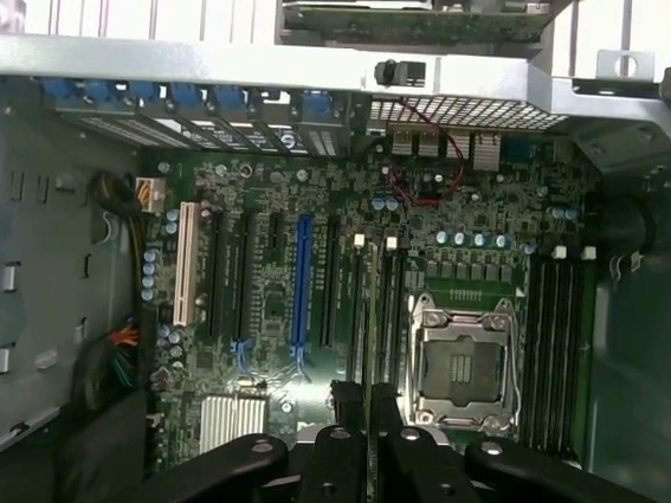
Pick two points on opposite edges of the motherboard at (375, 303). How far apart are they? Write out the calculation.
Real size ≈ 31.0 cm
Edge pixels: (144, 311), (582, 297)
Size in pixels = √((582 - 144)² + (311 - 297)²) = 438 px
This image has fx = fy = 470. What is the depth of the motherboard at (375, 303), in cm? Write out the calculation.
Depth = focal length · real size / size in pixels = 470 · 31.0 / 438 = 33.3 cm
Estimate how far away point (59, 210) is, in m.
0.25
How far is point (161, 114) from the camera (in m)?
0.23
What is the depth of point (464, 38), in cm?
30.6
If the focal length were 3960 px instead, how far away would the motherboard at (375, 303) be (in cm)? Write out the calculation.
Depth = focal length · real size / size in pixels = 3960 · 31.0 / 438 = 280.3 cm
